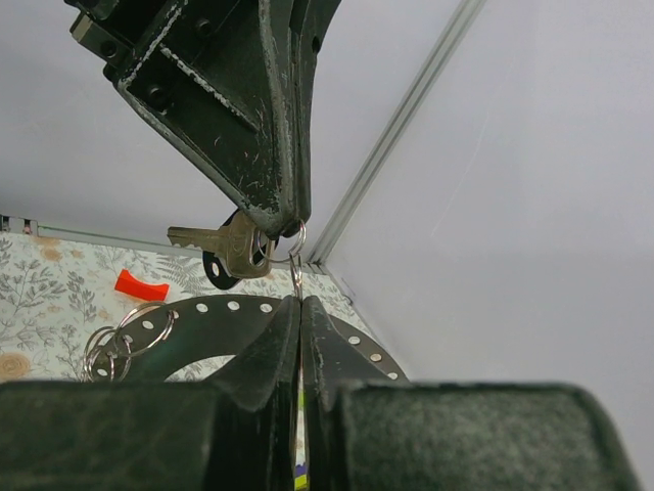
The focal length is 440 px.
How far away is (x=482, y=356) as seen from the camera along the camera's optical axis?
78.2cm

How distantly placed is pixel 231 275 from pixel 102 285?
0.57 metres

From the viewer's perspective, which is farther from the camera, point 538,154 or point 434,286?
point 434,286

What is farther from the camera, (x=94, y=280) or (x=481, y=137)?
(x=481, y=137)

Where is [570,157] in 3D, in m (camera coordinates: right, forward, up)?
(0.384, 0.717, 0.140)

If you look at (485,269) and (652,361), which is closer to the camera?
(652,361)

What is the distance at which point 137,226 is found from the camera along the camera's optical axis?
0.85 meters

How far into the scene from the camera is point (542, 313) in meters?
0.72

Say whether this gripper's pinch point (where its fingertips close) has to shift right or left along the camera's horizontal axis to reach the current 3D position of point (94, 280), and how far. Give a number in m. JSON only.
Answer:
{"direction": "left", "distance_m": 0.340}

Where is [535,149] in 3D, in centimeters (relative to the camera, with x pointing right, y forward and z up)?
(35.0, 75.9, 16.0)

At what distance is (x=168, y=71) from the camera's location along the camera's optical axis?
0.16 meters

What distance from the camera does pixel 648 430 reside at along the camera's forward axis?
59.8 cm

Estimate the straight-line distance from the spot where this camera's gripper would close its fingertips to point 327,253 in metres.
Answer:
0.97

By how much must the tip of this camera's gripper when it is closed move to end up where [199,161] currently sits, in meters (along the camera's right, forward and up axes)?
(-0.036, 0.005, 0.050)

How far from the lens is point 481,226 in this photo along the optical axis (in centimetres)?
81.6

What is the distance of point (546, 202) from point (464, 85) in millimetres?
298

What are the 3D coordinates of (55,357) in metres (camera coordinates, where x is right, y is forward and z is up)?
(-0.323, 0.505, -0.133)

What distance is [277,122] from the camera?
149 millimetres

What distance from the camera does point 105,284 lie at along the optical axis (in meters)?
0.65

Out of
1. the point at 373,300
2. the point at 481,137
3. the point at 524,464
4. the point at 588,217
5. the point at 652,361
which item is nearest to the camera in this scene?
the point at 524,464

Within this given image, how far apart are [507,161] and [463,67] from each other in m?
0.23

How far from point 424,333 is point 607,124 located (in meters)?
0.47

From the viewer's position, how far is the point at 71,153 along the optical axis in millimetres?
712

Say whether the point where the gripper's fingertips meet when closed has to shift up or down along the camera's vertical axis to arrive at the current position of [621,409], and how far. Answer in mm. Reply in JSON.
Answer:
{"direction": "down", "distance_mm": 206}

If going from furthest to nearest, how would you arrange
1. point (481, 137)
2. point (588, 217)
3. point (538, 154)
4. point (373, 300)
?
point (373, 300)
point (481, 137)
point (538, 154)
point (588, 217)

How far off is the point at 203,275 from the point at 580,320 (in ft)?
2.03

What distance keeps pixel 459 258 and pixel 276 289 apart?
1.172ft
